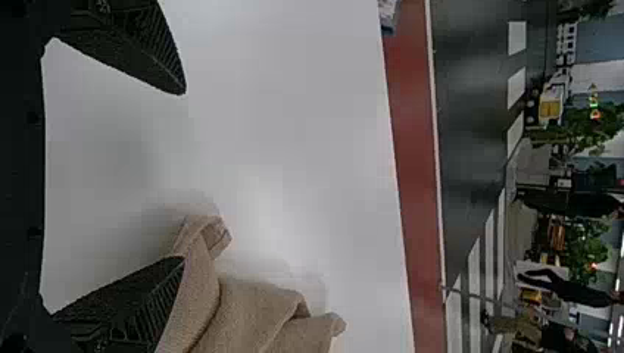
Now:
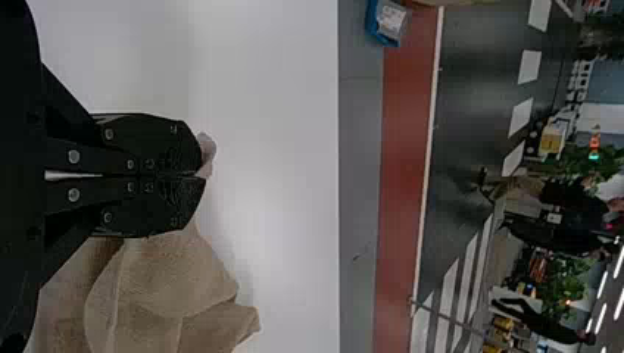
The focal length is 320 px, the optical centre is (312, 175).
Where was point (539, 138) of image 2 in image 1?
[537, 107]
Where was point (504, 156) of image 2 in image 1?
[506, 130]
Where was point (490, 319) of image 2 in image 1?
[519, 294]
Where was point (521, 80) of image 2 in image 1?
[511, 51]
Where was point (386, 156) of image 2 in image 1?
[397, 145]
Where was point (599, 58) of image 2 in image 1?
[582, 19]
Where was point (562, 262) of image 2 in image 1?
[580, 226]
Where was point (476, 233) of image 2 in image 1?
[491, 210]
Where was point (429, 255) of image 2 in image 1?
[451, 238]
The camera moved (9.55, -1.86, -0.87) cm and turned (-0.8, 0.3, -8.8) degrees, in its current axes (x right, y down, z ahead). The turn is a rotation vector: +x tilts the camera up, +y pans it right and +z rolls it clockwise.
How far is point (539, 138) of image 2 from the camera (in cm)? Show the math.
Match in image 1: (537, 107)
Lens distortion: small
Without the rotation = (537, 107) rotated by (0.8, -0.3, 8.8) degrees = (543, 138)
Disparity in x = 543 - 539 = 4 px, too small to triangulate
Estimated depth: about 738.7 cm
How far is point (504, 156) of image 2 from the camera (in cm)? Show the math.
Match in image 1: (506, 130)
Lens distortion: small
Without the rotation = (506, 130) rotated by (0.8, -0.3, 8.8) degrees = (509, 156)
Disparity in x = 509 - 504 = 5 px, too small to triangulate
Estimated depth: about 583.5 cm
